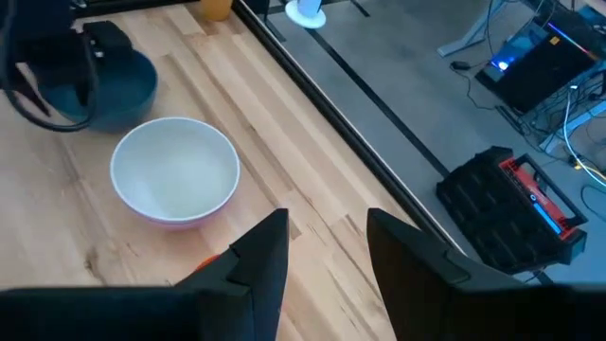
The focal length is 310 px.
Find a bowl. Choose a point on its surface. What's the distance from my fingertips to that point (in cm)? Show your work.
Where the fingertips would meet: at (331, 224), depth ≈ 10.9 cm
Bowl: at (175, 161), depth ≈ 43.4 cm
Ahead = object depth - fingertip depth = 43.4 - 10.9 = 32.5 cm
Right of the fingertips ≈ -18.9 cm
Down from the fingertips ≈ -3.3 cm
Distance = sqrt(ahead^2 + right^2 + down^2) = sqrt(32.5^2 + (-18.9)^2 + (-3.3)^2) = 37.7 cm
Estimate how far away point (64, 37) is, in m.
0.336
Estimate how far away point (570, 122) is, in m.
2.220
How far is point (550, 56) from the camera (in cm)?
200.7
